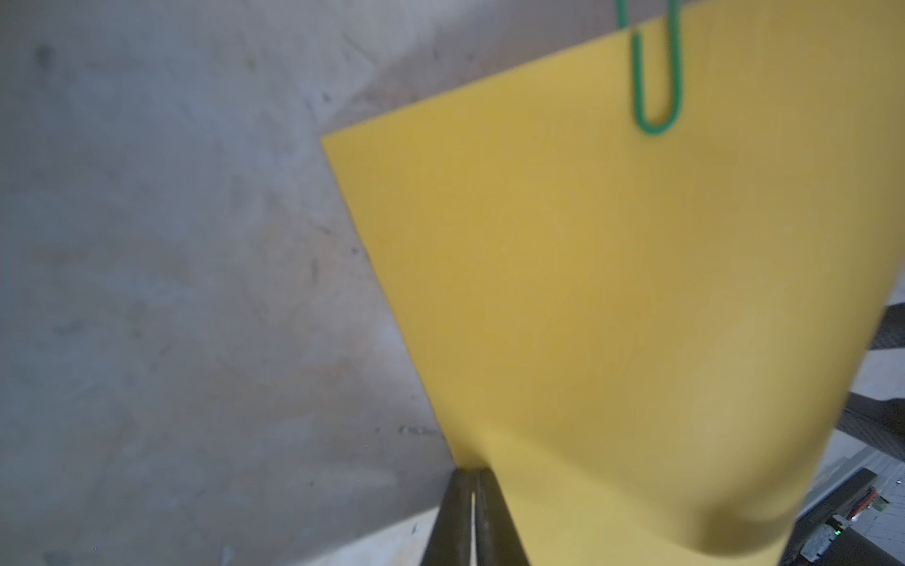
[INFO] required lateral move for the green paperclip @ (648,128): Right.
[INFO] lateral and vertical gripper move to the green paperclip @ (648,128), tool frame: Right 3.8 centimeters, then up 8.8 centimeters.
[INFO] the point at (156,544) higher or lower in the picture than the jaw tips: Lower.
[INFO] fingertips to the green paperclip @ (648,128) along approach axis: 1.1 centimeters.
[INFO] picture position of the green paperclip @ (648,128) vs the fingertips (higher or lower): Higher.
